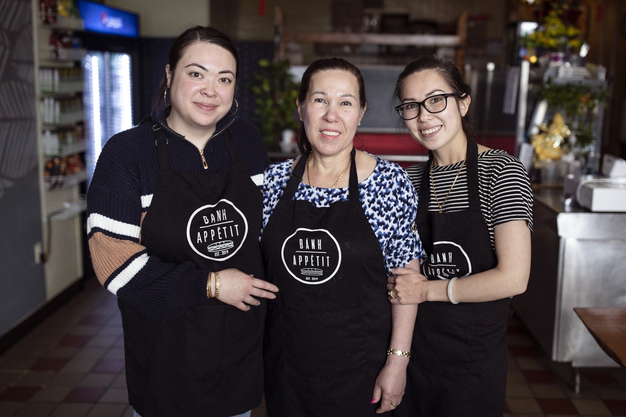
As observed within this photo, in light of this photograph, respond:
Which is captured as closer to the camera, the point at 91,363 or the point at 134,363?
the point at 134,363

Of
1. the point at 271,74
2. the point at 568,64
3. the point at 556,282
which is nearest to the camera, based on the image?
the point at 556,282

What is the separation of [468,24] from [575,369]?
6.96 meters

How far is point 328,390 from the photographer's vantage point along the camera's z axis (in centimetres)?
182

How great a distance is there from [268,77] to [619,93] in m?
6.12

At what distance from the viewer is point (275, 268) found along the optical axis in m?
1.84

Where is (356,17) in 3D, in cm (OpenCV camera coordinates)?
(75, -328, 923)

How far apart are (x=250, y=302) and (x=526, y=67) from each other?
11.7ft

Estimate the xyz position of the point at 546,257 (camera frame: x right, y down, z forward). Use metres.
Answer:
(1.53, 0.32, 3.53)

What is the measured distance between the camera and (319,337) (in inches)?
71.1

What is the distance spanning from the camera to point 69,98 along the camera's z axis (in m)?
4.70

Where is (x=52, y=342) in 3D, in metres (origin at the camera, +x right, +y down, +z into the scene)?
(-1.92, 0.98, 3.96)

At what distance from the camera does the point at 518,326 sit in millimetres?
4285

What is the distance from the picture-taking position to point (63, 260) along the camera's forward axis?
15.2 ft

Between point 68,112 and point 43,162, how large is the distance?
1.75 ft

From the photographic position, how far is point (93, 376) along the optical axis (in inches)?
136

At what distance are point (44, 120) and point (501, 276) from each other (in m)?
3.82

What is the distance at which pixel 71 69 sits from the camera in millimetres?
4629

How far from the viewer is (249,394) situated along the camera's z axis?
1914mm

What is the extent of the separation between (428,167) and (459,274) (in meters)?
0.41

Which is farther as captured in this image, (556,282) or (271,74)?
(271,74)

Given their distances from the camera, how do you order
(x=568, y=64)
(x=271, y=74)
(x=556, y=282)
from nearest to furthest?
(x=556, y=282) → (x=568, y=64) → (x=271, y=74)

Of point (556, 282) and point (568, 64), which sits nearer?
point (556, 282)
